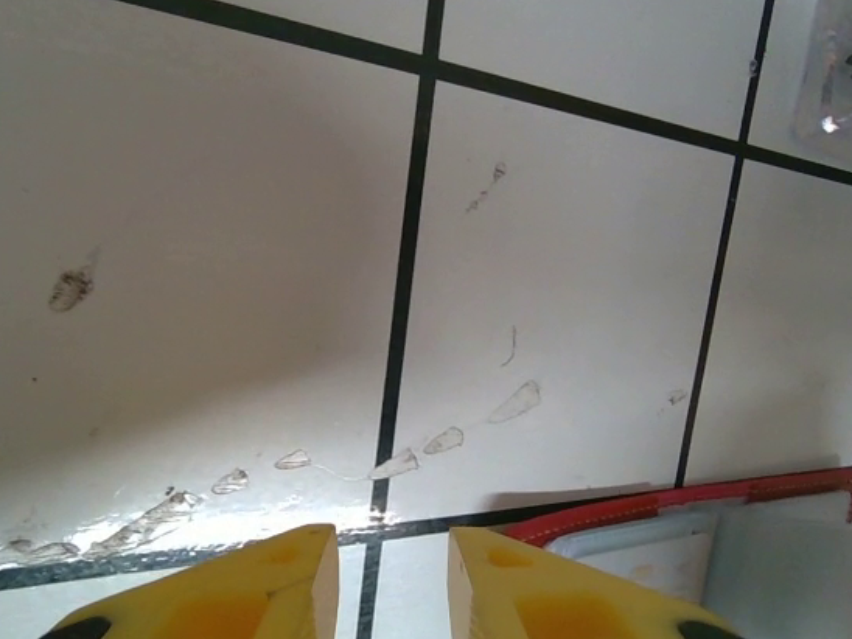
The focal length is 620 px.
Along the gripper's pointing direction, the holder located at (698,499) lies ahead of the fingertips by seven centimetres.
The left/right gap between the gripper fingers and the holder located at (698,499) measures nine centimetres right.
